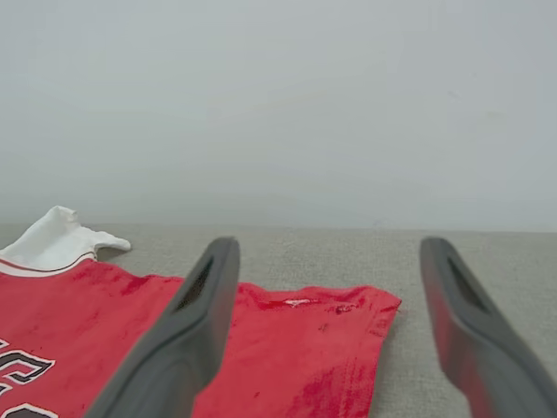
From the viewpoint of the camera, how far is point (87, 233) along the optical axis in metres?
0.506

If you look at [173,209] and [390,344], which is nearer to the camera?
[390,344]

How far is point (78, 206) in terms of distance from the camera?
0.753m

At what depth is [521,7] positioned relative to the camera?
1.609 ft

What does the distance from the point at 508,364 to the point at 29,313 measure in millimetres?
391

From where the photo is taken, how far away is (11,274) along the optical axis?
42.6cm

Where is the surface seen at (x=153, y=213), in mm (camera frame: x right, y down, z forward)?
(-191, 7, 726)

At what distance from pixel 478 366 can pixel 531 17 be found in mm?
547

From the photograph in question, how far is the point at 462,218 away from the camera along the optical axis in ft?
2.018

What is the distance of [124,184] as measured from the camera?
0.714 metres

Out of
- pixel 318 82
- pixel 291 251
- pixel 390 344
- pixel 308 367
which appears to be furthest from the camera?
pixel 318 82

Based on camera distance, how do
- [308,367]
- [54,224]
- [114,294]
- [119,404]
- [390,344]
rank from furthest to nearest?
[54,224]
[114,294]
[390,344]
[308,367]
[119,404]

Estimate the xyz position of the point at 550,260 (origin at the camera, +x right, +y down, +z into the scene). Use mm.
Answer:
(241, 45, 380)

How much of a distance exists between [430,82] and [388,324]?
1.176 ft

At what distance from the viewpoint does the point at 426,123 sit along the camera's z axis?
570mm

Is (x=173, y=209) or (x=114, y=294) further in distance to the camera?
(x=173, y=209)

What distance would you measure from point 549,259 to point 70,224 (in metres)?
0.493

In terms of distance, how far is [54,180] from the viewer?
2.423 feet

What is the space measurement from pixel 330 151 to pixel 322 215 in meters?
0.099

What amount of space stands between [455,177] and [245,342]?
1.314 feet

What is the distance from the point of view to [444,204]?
612 millimetres

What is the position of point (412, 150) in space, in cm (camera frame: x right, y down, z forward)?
(17.6, -7.8, 59.0)
